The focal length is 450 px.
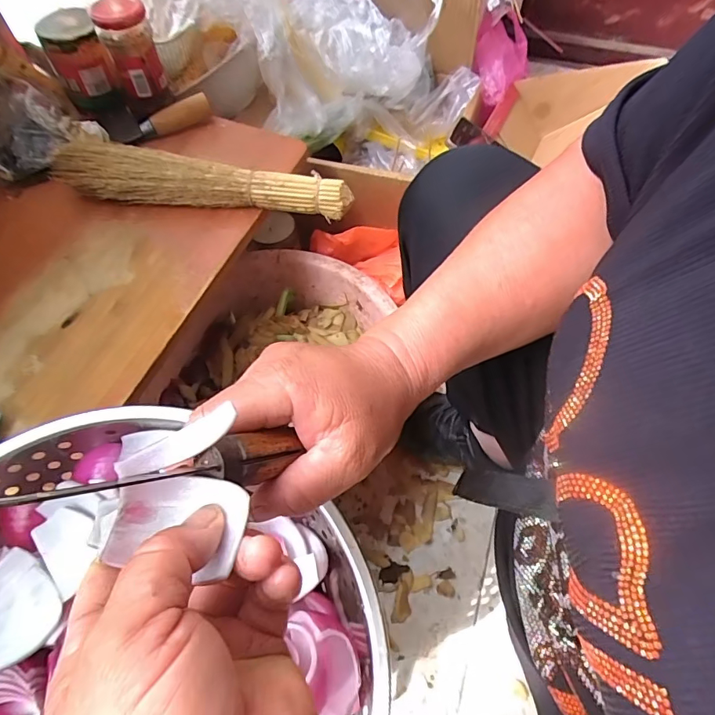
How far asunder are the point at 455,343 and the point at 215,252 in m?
0.385

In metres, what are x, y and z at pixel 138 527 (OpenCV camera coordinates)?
(-0.089, 0.069, 0.182)

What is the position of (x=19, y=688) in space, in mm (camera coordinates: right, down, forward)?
(-222, 218, 295)

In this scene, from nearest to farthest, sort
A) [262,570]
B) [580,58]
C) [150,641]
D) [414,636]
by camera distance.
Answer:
[150,641]
[262,570]
[414,636]
[580,58]

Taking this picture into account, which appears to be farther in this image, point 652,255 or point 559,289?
point 559,289

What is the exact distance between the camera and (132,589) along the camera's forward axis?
0.466 ft

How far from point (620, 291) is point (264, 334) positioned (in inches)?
21.47

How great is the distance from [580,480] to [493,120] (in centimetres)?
77.2

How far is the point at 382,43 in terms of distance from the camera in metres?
0.661

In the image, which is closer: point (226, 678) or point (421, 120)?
point (226, 678)

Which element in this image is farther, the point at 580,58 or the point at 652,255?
the point at 580,58

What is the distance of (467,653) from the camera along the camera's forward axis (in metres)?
0.553

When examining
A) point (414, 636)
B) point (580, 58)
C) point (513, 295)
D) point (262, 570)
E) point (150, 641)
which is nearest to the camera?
point (150, 641)

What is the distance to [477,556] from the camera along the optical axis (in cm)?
61.0

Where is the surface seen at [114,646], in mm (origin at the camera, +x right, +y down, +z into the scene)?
(-69, 82, 128)

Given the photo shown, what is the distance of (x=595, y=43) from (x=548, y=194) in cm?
137.7

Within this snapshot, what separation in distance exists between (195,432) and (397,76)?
0.706m

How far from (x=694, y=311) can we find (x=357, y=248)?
0.611 m

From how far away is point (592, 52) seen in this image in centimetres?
128.1

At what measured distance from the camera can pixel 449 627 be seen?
0.567 meters

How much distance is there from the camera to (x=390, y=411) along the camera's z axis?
0.768ft

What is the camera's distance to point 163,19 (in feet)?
2.173

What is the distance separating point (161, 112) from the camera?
620 mm
